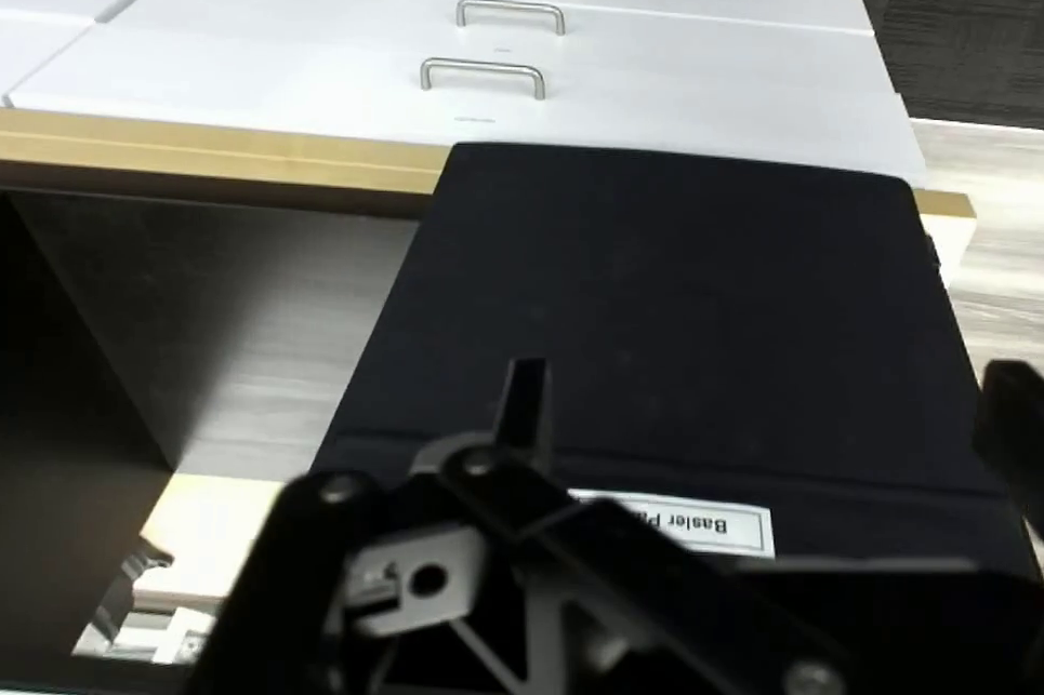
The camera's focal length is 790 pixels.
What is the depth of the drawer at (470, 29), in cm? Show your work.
True size ≈ 77.3 cm
Edges: (137, 1), (883, 64)
Size in pixels = sqrt((883 - 137)^2 + (64 - 1)^2) = 749 px
Distance from the camera = focal length * true size / size in pixels = 790 * 77.3 / 749 = 81.5 cm
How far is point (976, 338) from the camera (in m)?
1.988
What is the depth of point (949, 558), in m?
0.340
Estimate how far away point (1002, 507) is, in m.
0.361
